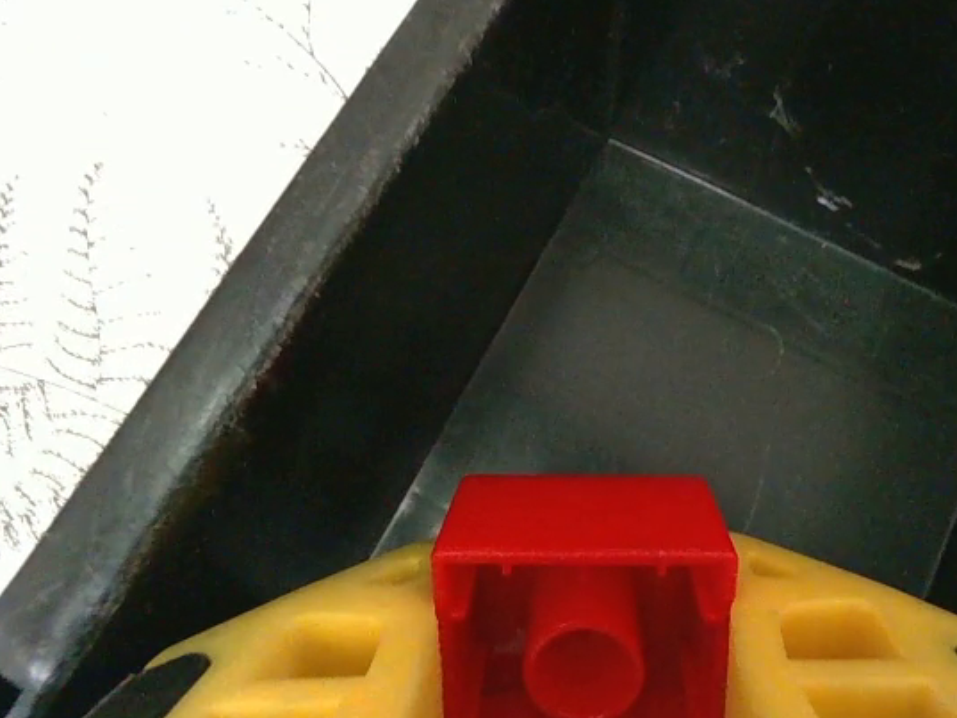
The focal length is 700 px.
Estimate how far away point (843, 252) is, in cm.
14.9
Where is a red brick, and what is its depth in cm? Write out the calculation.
Location: (585, 595)
Opposite edges: (435, 605), (731, 605)
Size in pixels = 731 − 435 = 296 px
Actual size ≈ 3.1 cm
Distance = focal length × actual size / size in pixels = 700 × 3.1 / 296 = 7.3 cm
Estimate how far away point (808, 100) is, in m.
0.122
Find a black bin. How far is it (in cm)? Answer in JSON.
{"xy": [262, 346], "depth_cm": 7.3}
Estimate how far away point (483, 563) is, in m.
0.073
